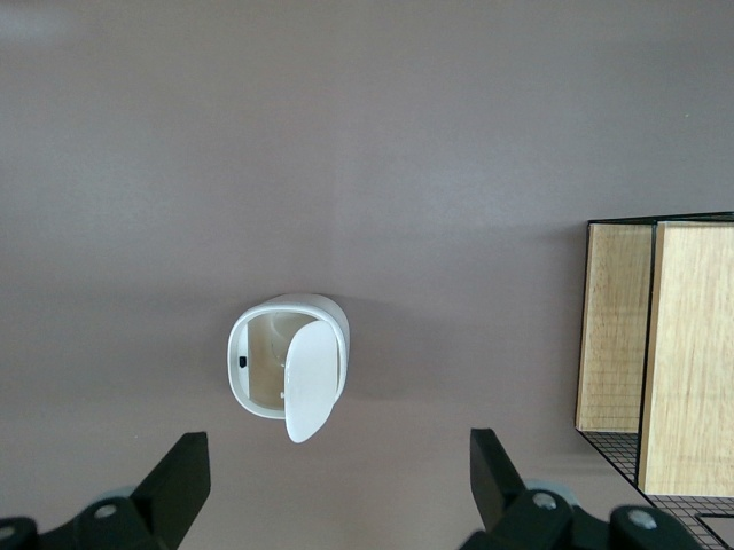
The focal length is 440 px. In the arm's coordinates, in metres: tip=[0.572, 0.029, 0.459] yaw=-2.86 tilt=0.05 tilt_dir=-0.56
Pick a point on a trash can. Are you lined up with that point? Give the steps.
Trash can: pixel (262, 356)
Spot straight below the gripper: (378, 284)
Error right in the image: about -0.136 m
Error up in the image: about -0.071 m
Image right, in the arm's axes = (cos(yaw), sin(yaw)) = (cos(-2.86), sin(-2.86)) = (-0.961, -0.278)
Image up, in the arm's axes = (-sin(yaw), cos(yaw)) = (0.278, -0.961)
Move = error right * image right + error up * image up = -0.136 * (-0.961, -0.278) + (-0.071) * (0.278, -0.961) = (0.111, 0.106) m
Target = tip + move = (0.572, 0.029) + (0.111, 0.106) = (0.683, 0.135) m
Length of the move = sqrt(0.111^2 + 0.106^2) = 0.153 m
Lined up (within 0.02 m)? 0.153 >= 0.02, so no
